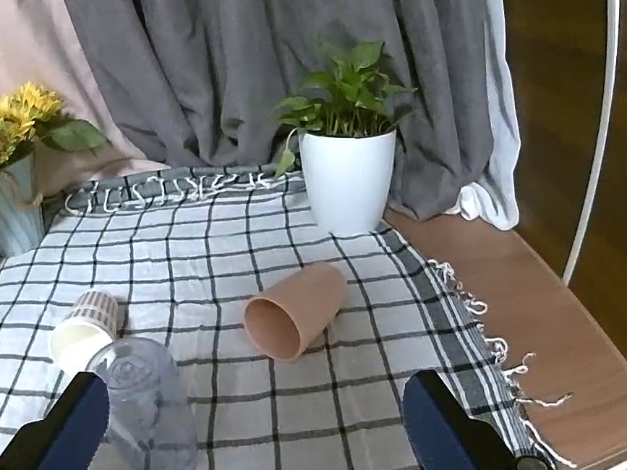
Suppose the image were accidentally flipped left-to-right. On which side of centre would the sunflower pot at (5, 207) then be, right or left?
Answer:
right
If I pad the canvas so the sunflower pot at (5, 207) ends up centred, which side needs the extra padding, left or right?
Answer:
left
